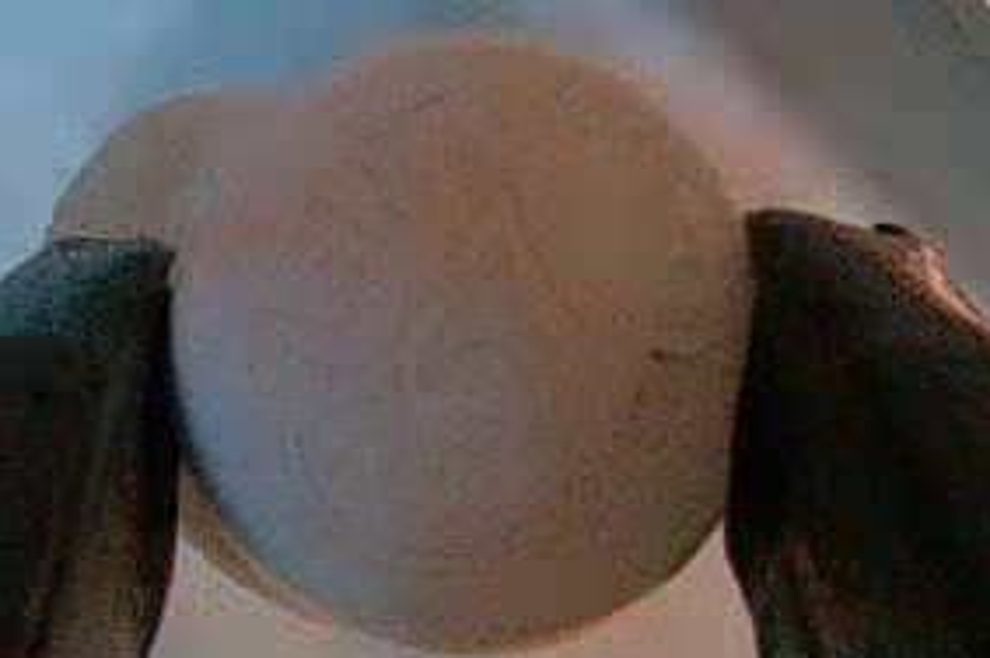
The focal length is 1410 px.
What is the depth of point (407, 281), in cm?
8.4
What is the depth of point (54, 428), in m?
0.07
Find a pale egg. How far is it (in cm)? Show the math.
Position in the image: (456, 330)
Opposite edges: (360, 62), (507, 650)
Apparent span = sqrt((507 - 360)**2 + (650 - 62)**2) = 606 px
Real span ~ 3.7 cm
Distance from the camera = focal length * real span / apparent span = 1410 * 3.7 / 606 = 8.6 cm
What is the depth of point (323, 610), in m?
0.09
